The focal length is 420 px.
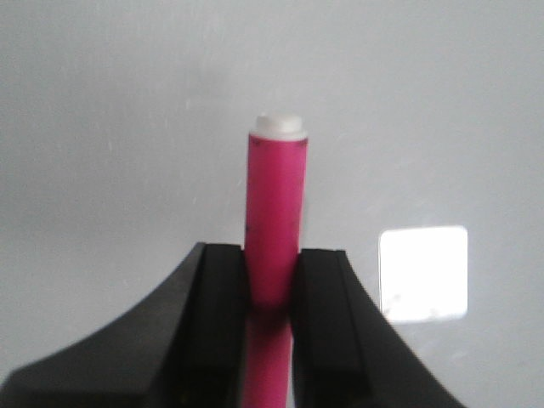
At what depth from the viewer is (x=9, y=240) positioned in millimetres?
149

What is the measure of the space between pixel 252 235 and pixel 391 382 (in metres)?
0.05

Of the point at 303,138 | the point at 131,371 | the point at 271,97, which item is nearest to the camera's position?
the point at 131,371

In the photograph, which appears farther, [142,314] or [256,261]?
[256,261]

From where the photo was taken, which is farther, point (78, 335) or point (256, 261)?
point (78, 335)

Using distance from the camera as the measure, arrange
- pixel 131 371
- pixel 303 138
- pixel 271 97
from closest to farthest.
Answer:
1. pixel 131 371
2. pixel 303 138
3. pixel 271 97

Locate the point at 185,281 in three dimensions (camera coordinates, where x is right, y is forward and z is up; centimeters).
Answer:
(-1.9, 9.3, -2.2)

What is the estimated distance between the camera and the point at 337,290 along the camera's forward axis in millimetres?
95

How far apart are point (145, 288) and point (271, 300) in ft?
0.22

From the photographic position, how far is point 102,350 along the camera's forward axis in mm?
68

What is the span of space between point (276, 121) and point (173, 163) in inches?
2.56

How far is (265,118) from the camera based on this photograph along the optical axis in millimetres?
95

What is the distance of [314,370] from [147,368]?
0.090 feet

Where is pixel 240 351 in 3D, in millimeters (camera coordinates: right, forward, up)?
(-6, 78, -31)

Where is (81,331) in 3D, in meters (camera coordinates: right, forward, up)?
(-0.071, 0.155, -0.054)

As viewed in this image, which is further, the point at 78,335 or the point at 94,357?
the point at 78,335

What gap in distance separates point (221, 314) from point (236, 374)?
1.4cm

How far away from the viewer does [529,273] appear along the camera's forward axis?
0.16 metres

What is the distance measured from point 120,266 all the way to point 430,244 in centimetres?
11.5

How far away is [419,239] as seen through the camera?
156 millimetres

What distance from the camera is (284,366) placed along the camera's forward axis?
4.54 inches

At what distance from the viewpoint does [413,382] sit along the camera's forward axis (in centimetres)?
6.9

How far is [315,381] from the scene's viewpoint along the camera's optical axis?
71 mm
